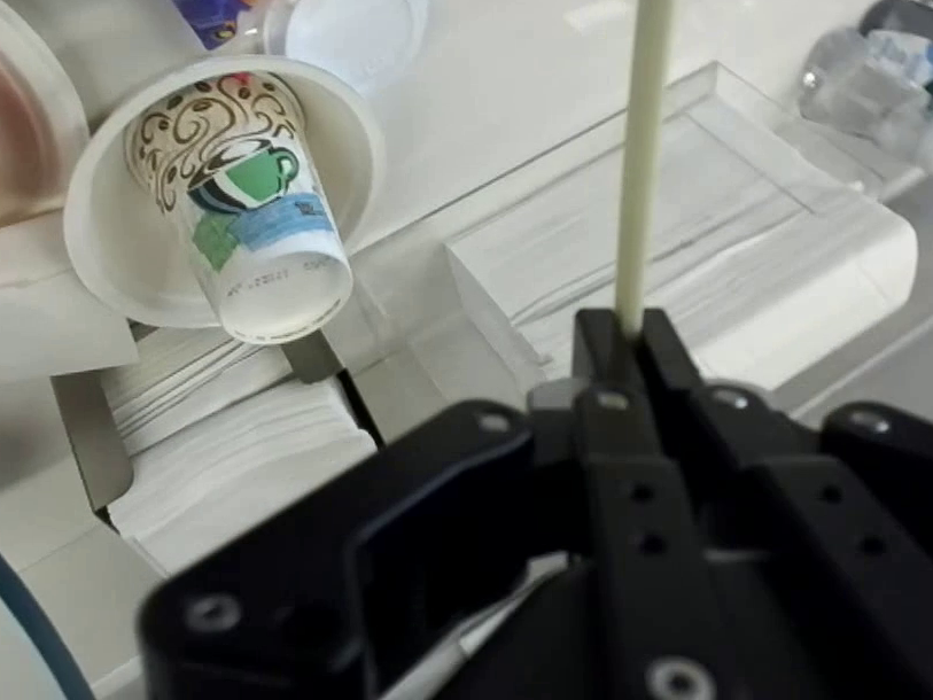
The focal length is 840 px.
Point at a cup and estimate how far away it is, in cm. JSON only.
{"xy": [217, 158], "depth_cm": 37.3}
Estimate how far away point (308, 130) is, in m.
0.440
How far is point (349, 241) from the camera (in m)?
0.476
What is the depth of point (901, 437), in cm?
11.7
